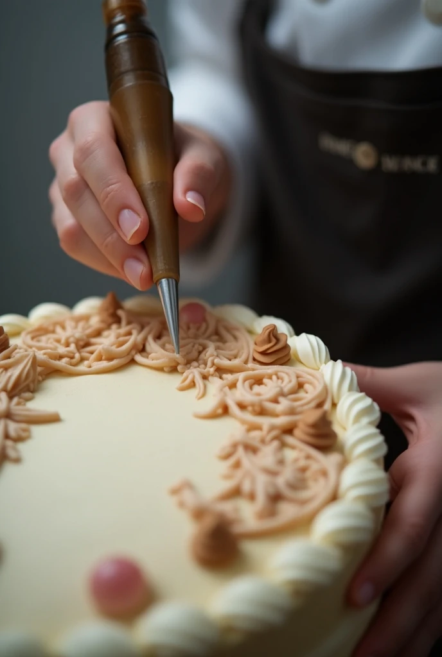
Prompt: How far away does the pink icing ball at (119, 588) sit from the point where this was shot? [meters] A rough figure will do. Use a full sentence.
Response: Along the camera's viewing axis, the pink icing ball at (119, 588) is 0.34 meters out.

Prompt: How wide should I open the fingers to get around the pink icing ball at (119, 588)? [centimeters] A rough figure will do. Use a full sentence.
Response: The true width of the pink icing ball at (119, 588) is 2 centimeters.

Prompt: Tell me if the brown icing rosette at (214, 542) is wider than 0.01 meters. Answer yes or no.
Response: Yes.

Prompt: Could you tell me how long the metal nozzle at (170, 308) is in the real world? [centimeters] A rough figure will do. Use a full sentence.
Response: Physically, the metal nozzle at (170, 308) is about 3 centimeters in length.

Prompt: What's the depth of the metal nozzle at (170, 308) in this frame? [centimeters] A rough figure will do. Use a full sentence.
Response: Measured from the camera, the metal nozzle at (170, 308) is 43 centimeters away.

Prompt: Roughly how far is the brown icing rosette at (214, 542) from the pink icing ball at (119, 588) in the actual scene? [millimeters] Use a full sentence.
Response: Measured in 3D, the distance from the brown icing rosette at (214, 542) to the pink icing ball at (119, 588) is 37 millimeters.

